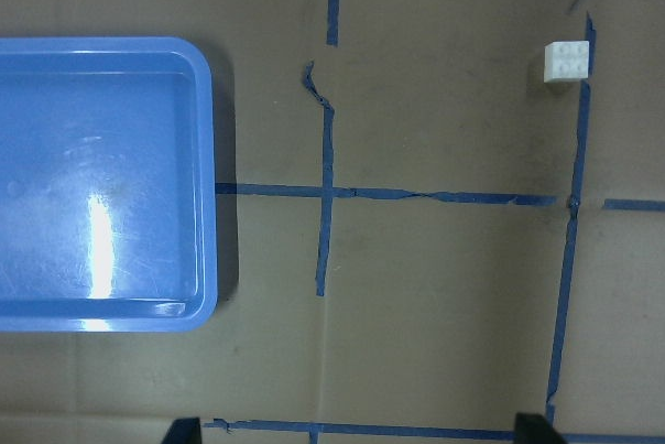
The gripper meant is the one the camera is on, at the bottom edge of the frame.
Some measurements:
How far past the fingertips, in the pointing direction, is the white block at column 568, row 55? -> ~31.6 centimetres
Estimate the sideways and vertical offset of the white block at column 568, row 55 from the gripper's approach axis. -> 20.8 centimetres right / 19.3 centimetres up
